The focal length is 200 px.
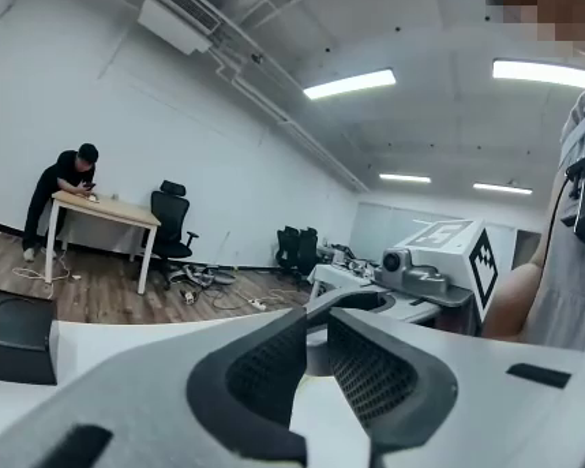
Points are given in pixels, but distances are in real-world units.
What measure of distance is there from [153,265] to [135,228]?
53.6 cm

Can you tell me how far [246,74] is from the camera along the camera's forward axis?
2.703m

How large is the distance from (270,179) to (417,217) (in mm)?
3955

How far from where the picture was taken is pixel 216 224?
328.8cm

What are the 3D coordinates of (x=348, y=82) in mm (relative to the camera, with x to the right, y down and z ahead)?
(590, -1674, 1853)

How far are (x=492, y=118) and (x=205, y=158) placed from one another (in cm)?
477.2

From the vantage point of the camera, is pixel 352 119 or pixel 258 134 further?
pixel 352 119

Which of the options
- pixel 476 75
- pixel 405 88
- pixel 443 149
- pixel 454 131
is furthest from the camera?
pixel 443 149

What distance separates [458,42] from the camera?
1.306m

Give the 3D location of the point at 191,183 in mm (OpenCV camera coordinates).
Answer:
(-1494, -710, 2842)

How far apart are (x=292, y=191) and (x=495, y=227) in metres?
4.924

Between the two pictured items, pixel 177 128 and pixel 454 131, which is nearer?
pixel 177 128

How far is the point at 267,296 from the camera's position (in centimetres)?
298.9

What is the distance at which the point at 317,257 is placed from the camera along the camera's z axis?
4641mm

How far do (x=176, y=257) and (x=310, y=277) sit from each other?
5.010 feet

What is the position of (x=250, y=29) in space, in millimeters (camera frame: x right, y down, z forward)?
(-659, -2701, 1971)

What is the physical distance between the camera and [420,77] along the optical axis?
6.947 feet

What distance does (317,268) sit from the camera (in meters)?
2.226

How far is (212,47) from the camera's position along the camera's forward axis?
187.4 centimetres

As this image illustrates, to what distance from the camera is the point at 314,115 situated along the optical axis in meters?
3.908

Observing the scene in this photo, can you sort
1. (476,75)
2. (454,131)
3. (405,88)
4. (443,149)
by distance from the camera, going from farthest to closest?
(443,149), (454,131), (405,88), (476,75)

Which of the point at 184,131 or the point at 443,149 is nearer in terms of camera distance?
the point at 184,131

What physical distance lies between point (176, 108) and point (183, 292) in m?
2.372
